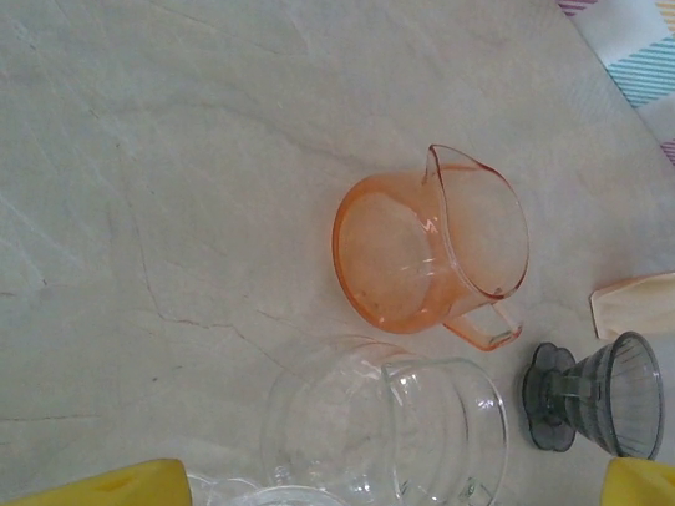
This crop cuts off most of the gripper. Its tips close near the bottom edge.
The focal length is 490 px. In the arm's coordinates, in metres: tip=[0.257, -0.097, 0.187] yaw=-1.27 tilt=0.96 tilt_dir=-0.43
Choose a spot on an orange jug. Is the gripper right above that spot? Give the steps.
Orange jug: pixel (416, 266)
Going straight down, the gripper lands at: (127, 436)
Error right in the image ≈ 0.177 m
Error up in the image ≈ 0.107 m
Image right, in the arm's axes = (cos(yaw), sin(yaw)) = (cos(-1.27), sin(-1.27)) = (0.296, -0.955)
Image up, in the arm's axes = (-sin(yaw), cos(yaw)) = (0.955, 0.296)
Move = error right · image right + error up · image up = 0.177 · (0.296, -0.955) + 0.107 · (0.955, 0.296) = (0.155, -0.137) m
New position = tip + move = (0.257, -0.097) + (0.155, -0.137) = (0.412, -0.234) m
Distance to move = √(0.155² + (-0.137)²) = 0.207 m
Lined up (within 0.02 m)? 0.207 ≥ 0.02, so no
